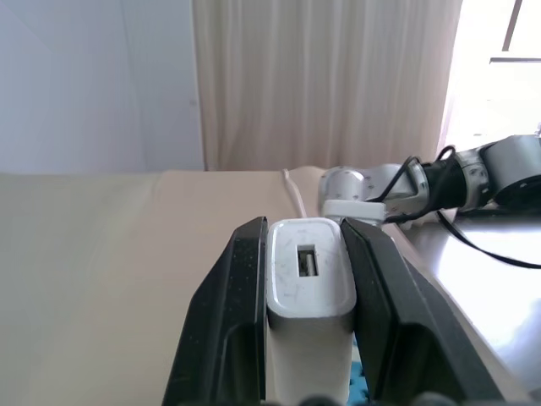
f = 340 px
(1) Let me check the distance from the surface at (364, 15) to the white charger near (308, 279).
Solution: 1404 mm
(2) Let me check the distance from the surface at (285, 390) to the surface at (312, 261).
Solution: 39 mm
(3) Let me check the distance from the surface at (296, 198) to the surface at (283, 260).
Solution: 507 mm
(4) Let me check the distance from the surface at (298, 360) to the surface at (405, 17).
Solution: 1459 mm
